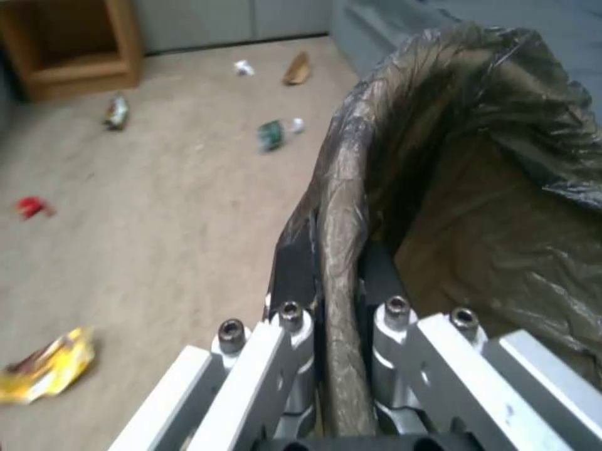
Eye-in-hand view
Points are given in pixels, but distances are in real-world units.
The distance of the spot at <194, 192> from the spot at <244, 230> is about 7.6 inches.
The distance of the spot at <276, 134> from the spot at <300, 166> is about 4.6 inches.
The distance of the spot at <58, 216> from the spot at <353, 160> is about 36.2 inches.
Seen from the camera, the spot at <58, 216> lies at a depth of 30.9 inches.
